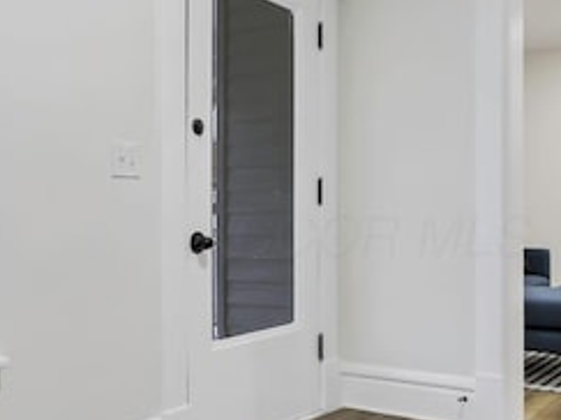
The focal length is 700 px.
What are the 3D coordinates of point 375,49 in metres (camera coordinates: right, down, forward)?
(0.48, -0.79, 3.45)

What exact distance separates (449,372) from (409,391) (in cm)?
23

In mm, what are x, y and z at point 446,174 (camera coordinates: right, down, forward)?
(791, -166, 3203)

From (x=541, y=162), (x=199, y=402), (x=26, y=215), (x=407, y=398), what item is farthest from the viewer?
(x=541, y=162)

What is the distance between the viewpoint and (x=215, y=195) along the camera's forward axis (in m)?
2.88

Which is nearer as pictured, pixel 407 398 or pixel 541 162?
pixel 407 398

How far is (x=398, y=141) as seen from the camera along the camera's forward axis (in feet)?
11.0

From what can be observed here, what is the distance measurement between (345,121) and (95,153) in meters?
1.47

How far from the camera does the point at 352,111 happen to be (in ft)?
11.5

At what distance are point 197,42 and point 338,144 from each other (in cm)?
100

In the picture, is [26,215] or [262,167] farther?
[262,167]

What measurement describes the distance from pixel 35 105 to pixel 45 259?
0.47 meters

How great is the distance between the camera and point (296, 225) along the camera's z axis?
3.31 m

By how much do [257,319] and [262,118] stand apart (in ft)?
2.90

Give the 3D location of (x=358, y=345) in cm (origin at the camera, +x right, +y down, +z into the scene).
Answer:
(41, 68, 347)

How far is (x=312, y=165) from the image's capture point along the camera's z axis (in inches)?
133

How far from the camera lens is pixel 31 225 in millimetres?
2233

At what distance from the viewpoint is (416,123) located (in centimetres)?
330

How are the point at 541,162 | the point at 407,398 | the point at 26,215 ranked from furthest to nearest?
the point at 541,162 > the point at 407,398 > the point at 26,215

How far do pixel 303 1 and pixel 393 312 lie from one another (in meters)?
1.55

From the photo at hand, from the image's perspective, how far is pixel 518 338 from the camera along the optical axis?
10.2ft

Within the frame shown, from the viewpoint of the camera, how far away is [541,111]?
22.6 feet
